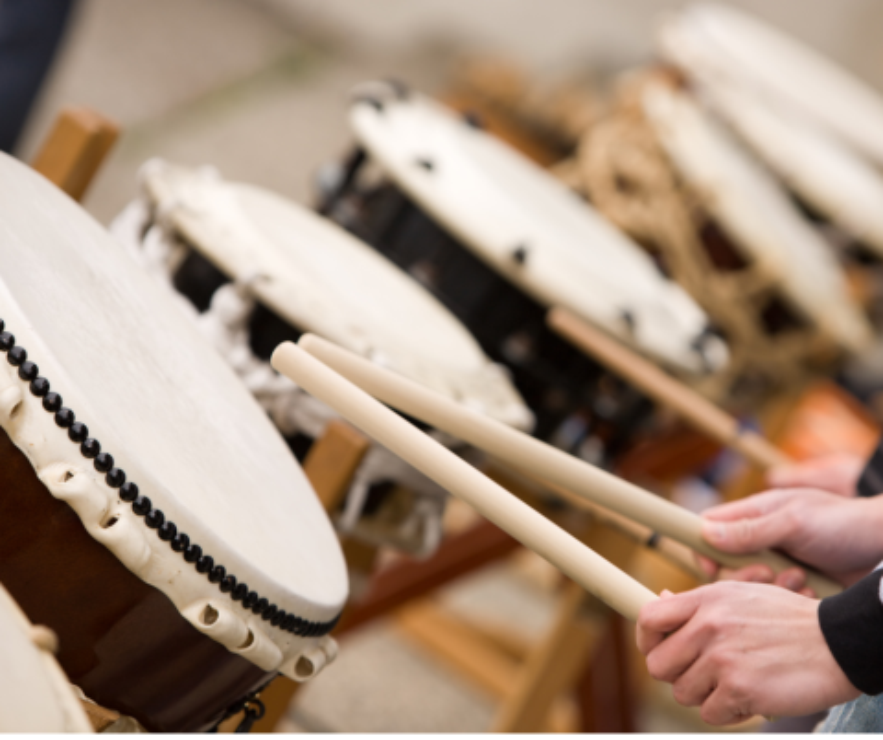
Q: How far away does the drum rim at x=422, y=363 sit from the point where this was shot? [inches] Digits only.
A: 36.8
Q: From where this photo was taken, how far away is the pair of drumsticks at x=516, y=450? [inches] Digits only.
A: 30.6
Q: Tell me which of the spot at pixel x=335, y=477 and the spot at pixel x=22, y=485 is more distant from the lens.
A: spot at pixel x=335, y=477
